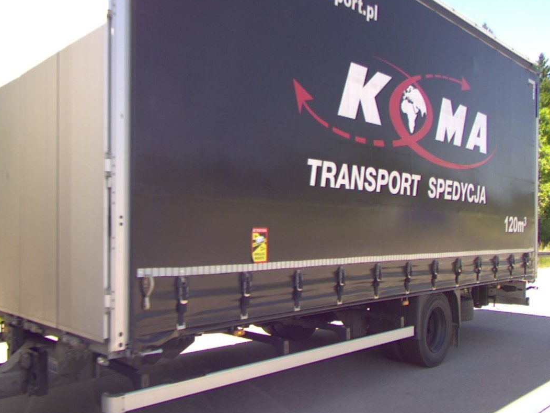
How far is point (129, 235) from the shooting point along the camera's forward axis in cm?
360

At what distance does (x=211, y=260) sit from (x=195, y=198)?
0.41 metres

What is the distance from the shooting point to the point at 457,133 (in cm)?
646

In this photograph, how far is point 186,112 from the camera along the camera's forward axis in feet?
11.2

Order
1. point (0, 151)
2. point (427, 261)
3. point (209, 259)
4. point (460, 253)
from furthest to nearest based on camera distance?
point (460, 253) → point (427, 261) → point (0, 151) → point (209, 259)

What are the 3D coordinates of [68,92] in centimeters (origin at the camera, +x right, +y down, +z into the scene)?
(-113, -61, 274)

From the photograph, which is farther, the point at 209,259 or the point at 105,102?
the point at 105,102

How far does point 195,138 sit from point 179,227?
59cm

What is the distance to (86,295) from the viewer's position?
13.1ft

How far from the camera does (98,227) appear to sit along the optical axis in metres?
3.90

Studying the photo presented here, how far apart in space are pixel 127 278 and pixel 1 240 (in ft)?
3.19

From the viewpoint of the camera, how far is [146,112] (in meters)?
3.49

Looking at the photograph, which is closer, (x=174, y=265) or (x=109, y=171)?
(x=174, y=265)

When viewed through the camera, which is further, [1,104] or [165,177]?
[1,104]

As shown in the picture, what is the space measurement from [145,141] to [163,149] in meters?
0.24

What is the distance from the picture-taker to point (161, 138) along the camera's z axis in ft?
11.0

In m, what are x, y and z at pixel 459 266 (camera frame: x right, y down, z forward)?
(2.11, 0.68, 6.49)

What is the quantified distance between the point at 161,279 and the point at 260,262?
76cm

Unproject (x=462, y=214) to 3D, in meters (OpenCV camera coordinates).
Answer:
(2.16, 0.11, 6.54)

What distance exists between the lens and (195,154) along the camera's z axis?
339cm

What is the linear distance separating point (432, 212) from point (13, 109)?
432 cm

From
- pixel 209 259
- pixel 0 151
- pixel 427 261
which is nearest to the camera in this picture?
pixel 209 259

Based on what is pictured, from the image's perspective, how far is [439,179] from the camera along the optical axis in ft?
19.8
